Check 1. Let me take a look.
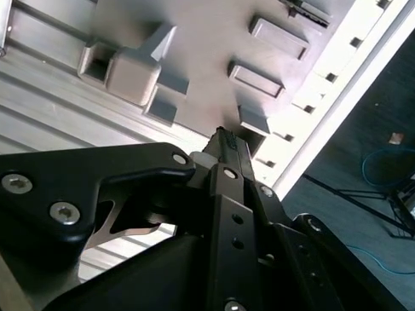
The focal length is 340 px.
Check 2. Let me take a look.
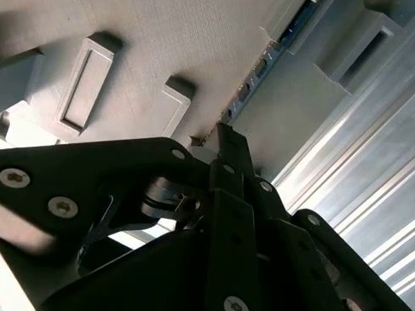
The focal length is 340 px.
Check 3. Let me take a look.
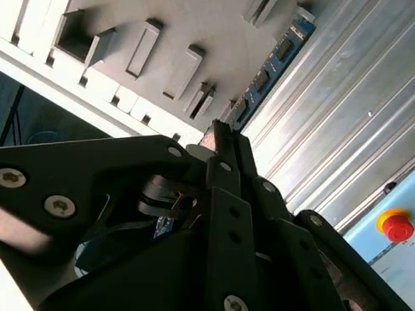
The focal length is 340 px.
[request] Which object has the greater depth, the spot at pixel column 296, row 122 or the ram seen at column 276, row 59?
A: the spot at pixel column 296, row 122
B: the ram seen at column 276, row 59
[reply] A: the spot at pixel column 296, row 122
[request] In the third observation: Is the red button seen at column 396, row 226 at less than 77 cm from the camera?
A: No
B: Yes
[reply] B: Yes
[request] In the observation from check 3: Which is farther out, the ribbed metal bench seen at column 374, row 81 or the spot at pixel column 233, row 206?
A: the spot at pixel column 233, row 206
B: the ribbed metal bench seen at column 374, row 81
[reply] B: the ribbed metal bench seen at column 374, row 81
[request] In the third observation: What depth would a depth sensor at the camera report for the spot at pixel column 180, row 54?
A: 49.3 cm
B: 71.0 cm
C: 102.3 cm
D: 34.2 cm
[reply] D: 34.2 cm
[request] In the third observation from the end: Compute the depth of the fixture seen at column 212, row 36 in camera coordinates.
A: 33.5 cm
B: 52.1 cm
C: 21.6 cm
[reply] A: 33.5 cm
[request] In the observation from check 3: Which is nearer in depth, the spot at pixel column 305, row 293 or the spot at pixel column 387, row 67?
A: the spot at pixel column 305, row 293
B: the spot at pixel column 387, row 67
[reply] A: the spot at pixel column 305, row 293
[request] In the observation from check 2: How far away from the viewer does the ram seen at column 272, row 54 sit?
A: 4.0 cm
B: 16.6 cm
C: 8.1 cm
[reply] B: 16.6 cm
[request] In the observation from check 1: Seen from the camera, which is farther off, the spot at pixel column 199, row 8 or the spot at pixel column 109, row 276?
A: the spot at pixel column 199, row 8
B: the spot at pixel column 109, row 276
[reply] A: the spot at pixel column 199, row 8
